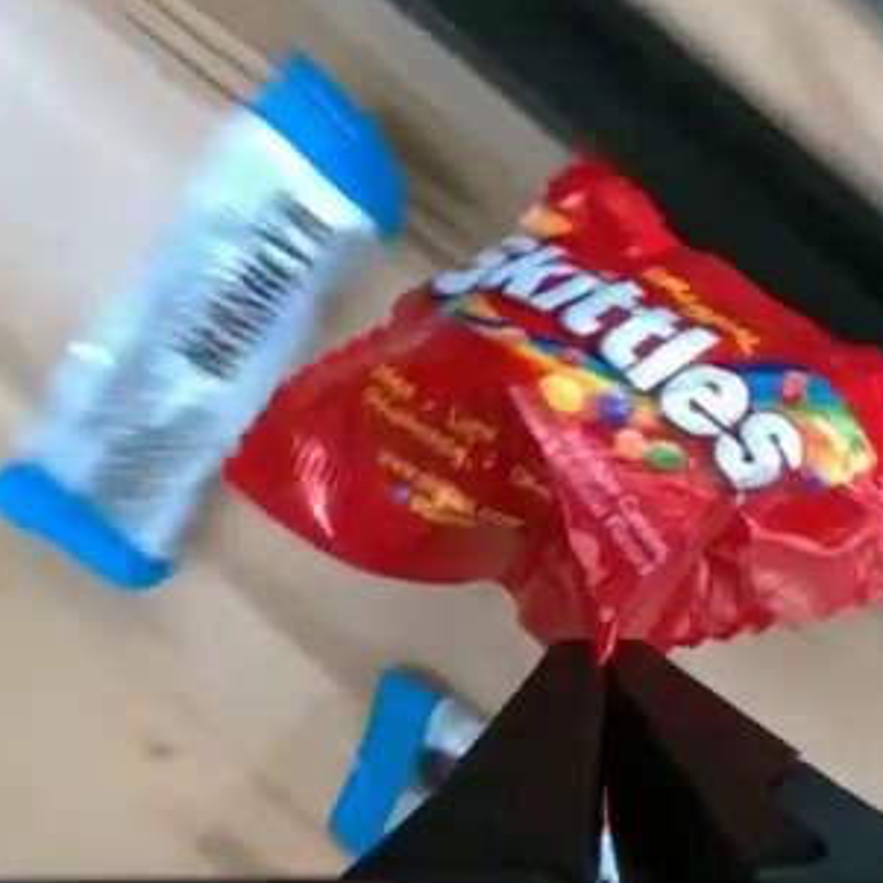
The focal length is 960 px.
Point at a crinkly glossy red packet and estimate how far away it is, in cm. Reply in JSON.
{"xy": [635, 429], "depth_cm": 10.9}
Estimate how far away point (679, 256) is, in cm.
12.6
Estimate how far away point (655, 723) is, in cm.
8.2
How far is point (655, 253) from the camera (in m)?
0.126
